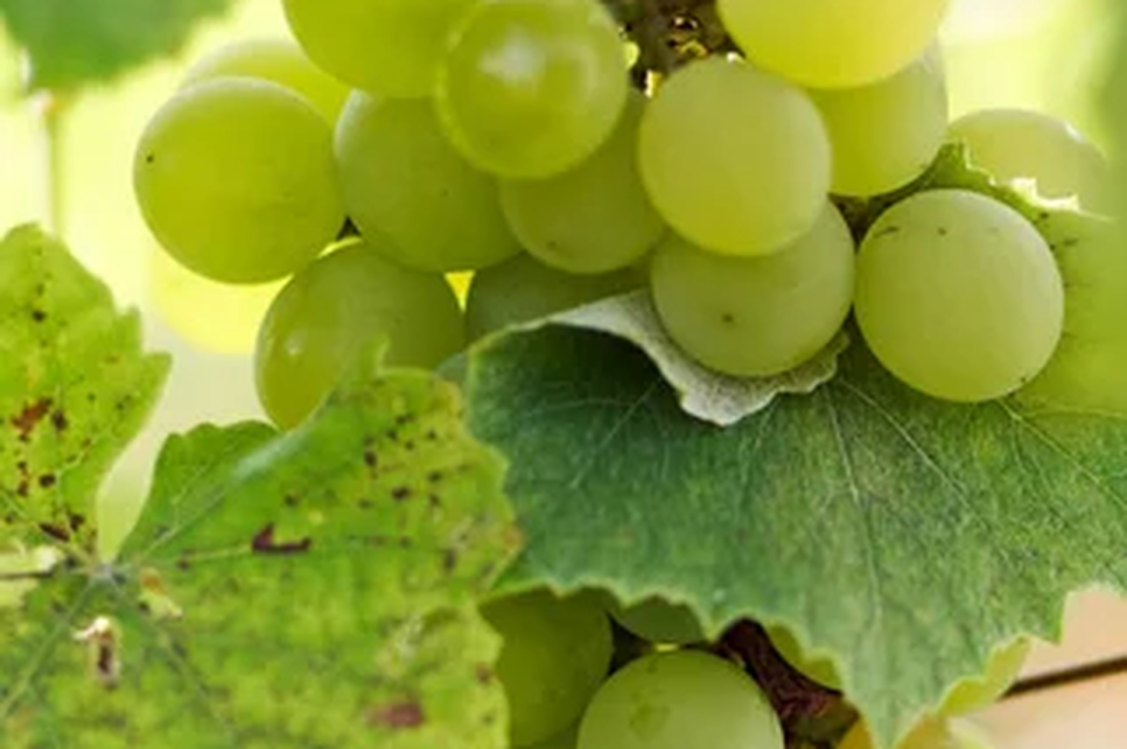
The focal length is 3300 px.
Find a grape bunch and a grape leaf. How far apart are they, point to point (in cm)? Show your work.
Grape bunch: pixel (624, 96), depth ≈ 23.3 cm
Grape leaf: pixel (855, 495), depth ≈ 24.0 cm
Offset across the image ≈ 3.3 cm
Depth offset = 24.0 - 23.3 = 0.7 cm
Straight-line distance = sqrt(offset across the image^2 + depth offset^2) = sqrt(3.3^2 + 0.7^2) = 3.4 cm
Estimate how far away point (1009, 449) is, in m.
0.248
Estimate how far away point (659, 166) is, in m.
0.231
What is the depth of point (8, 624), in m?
0.232
